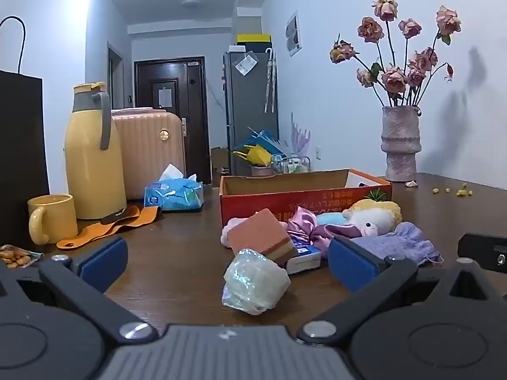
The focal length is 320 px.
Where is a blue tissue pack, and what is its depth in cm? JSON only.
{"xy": [173, 195], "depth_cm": 71.2}
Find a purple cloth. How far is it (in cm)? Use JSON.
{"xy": [407, 240], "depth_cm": 35.8}
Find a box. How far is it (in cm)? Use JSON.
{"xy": [318, 191], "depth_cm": 54.0}
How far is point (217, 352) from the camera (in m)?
0.05
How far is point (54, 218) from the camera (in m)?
0.50
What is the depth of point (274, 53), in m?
3.33
